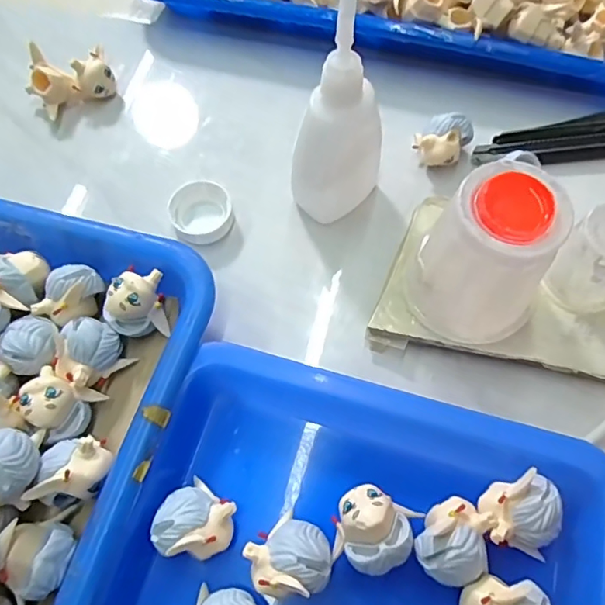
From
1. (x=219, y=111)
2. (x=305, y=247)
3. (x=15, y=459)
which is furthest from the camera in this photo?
(x=219, y=111)

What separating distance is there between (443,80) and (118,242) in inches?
7.95

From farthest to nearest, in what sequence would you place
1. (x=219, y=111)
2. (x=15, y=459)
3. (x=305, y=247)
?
(x=219, y=111) > (x=305, y=247) > (x=15, y=459)

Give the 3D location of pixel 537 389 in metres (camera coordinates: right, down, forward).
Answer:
(0.101, 0.037, 0.223)

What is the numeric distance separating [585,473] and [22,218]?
0.25m

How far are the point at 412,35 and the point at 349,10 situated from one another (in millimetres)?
117

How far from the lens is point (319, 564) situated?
0.576 feet

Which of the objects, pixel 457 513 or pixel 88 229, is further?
pixel 88 229

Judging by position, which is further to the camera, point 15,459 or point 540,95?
point 540,95

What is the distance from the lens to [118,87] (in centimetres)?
29.9

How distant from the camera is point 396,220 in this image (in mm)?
261

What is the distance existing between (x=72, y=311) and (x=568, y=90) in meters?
0.29

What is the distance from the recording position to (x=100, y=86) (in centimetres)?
28.4

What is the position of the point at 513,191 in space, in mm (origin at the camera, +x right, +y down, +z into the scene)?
(73, -38, 181)

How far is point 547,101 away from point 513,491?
219 mm

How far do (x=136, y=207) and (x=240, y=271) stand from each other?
0.215ft

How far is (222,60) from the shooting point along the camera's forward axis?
307mm

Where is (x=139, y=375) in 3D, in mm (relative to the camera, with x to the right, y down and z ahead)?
(-71, 31, 224)

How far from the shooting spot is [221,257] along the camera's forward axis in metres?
0.25

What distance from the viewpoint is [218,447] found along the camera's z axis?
0.21 meters

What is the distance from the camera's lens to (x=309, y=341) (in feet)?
0.76

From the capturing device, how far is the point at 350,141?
0.22m

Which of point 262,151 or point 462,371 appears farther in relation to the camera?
point 262,151
